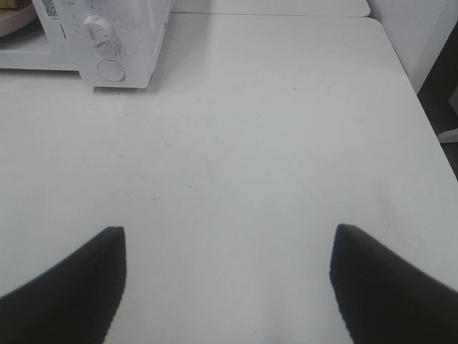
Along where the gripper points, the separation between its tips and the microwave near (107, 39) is 36.9 cm.
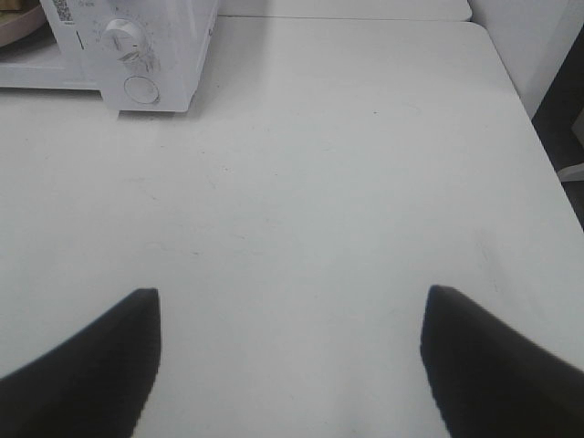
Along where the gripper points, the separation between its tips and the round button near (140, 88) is 41.0 cm.
